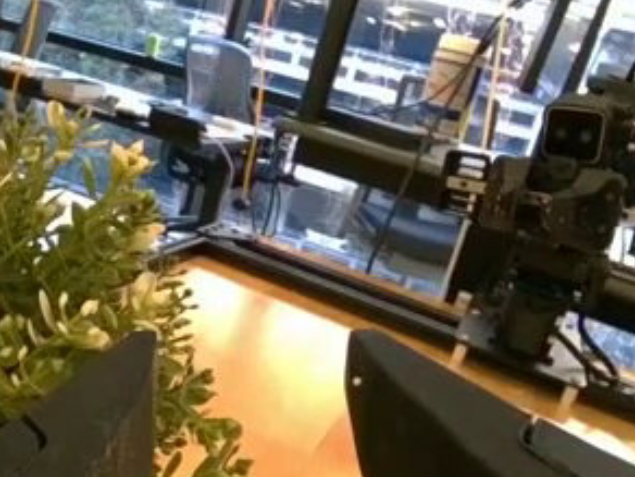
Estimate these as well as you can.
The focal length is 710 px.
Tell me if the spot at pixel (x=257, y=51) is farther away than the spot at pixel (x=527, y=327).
Yes.
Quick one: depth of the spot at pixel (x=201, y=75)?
Approx. 3.470 metres.
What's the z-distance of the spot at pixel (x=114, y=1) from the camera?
Approx. 3.541 metres.
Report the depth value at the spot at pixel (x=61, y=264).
Approx. 0.169 metres.
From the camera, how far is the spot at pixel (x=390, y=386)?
Approx. 0.088 metres.
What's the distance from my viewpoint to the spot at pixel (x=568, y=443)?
Approx. 0.074 metres.
